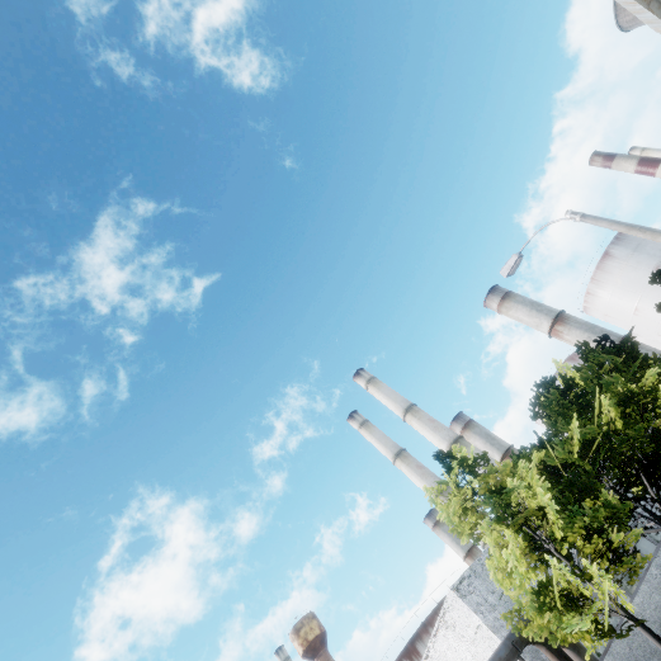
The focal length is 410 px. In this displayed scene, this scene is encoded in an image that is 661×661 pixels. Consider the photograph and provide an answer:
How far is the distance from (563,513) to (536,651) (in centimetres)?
684

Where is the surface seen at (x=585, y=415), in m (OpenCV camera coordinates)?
(10.98, 3.53, 17.75)

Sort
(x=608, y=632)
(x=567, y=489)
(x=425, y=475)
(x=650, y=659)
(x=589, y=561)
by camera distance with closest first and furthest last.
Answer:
(x=608, y=632), (x=589, y=561), (x=567, y=489), (x=650, y=659), (x=425, y=475)

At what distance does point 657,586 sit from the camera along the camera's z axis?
1971cm

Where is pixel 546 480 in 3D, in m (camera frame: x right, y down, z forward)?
(8.22, 5.56, 15.84)

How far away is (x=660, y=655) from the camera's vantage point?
17.3 metres

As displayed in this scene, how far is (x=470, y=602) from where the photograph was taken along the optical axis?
18.3 metres

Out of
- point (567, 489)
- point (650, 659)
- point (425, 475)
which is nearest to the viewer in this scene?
point (567, 489)

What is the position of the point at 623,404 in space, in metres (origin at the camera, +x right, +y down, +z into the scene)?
(12.47, 3.01, 17.54)

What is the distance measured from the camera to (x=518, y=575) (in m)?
13.5

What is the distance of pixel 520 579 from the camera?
46.6 feet

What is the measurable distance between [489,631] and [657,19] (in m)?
23.2

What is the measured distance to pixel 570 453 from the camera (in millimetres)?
15338

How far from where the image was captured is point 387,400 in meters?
48.1

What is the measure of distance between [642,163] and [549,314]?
1317 inches

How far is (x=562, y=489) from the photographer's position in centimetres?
1557

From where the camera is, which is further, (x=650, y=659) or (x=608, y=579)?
(x=650, y=659)

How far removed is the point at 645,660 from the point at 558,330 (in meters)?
69.1

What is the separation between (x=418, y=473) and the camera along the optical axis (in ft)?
157

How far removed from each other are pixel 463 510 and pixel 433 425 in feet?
96.9

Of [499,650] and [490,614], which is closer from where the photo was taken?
[499,650]

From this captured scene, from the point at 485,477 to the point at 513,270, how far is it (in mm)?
7503

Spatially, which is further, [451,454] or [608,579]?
[451,454]
